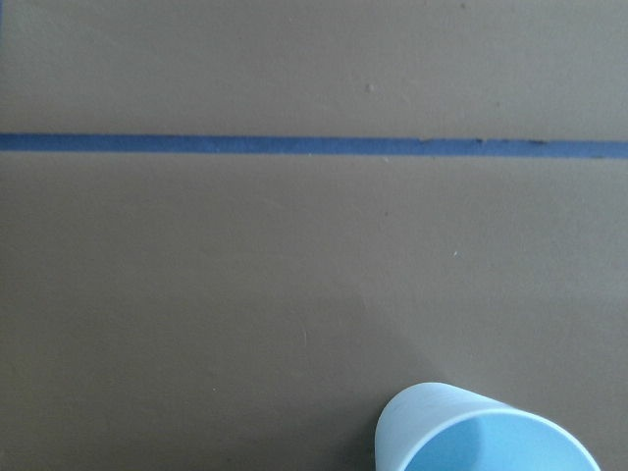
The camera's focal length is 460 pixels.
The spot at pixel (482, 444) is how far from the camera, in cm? Maybe 22.8 centimeters.
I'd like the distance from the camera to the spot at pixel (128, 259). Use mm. Somewhere near 239 millimeters.
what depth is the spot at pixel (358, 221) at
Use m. Depth: 0.243 meters.
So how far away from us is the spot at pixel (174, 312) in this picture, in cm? The depth is 23.6 centimeters.
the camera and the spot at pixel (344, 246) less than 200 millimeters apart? no
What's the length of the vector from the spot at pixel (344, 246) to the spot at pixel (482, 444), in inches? About 4.8 inches.
